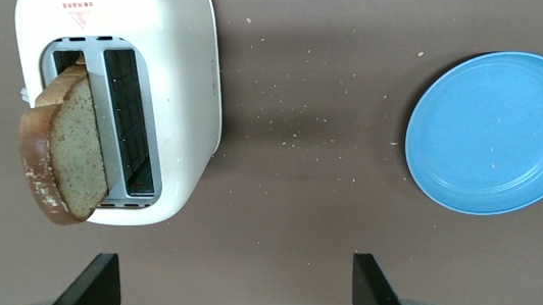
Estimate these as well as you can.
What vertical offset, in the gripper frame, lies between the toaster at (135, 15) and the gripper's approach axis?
Up by 0.122 m.
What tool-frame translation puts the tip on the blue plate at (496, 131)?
Right by 0.283 m, up by 0.015 m, forward by 0.298 m.
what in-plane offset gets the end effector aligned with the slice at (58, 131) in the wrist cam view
Left by 0.128 m, up by 0.040 m.
